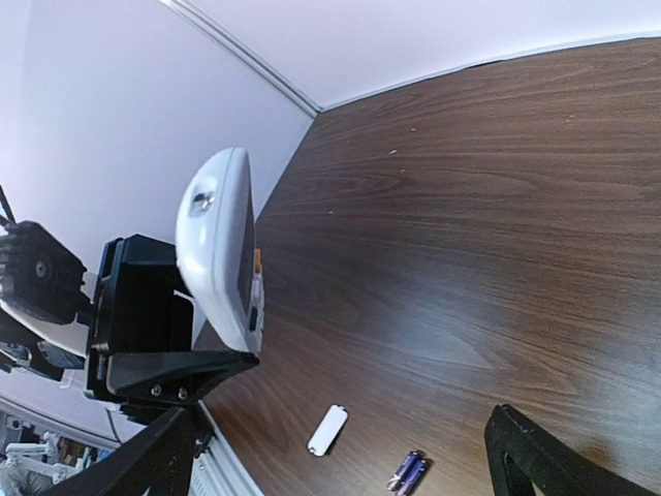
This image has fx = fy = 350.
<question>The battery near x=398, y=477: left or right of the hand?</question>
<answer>right</answer>
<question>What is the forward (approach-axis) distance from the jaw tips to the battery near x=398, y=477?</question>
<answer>0.10 meters</answer>
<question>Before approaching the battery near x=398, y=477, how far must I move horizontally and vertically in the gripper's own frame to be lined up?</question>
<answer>0.05 meters to the right; 0.21 meters down</answer>
